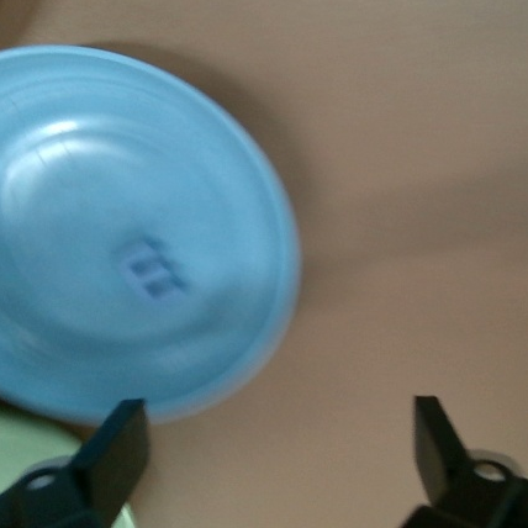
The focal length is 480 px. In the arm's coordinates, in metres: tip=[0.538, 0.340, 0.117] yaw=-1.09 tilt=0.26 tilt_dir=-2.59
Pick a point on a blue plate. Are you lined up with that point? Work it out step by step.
Blue plate: at (106, 255)
Spot straight below the gripper: (284, 287)
Error right in the picture ≈ -0.096 m
Error up in the picture ≈ 0.011 m
Picture right, in the arm's axes = (cos(yaw), sin(yaw)) = (cos(-1.09), sin(-1.09)) = (0.462, -0.887)
Picture up, in the arm's axes = (-sin(yaw), cos(yaw)) = (0.887, 0.462)
Move = error right × picture right + error up × picture up = -0.096 × (0.462, -0.887) + 0.011 × (0.887, 0.462) = (-0.035, 0.090) m
Target = tip + move = (0.538, 0.340) + (-0.035, 0.090) = (0.503, 0.430) m
Distance to move = √((-0.035)² + 0.090²) = 0.097 m
Lined up (within 0.02 m)? 0.097 ≥ 0.02, so no
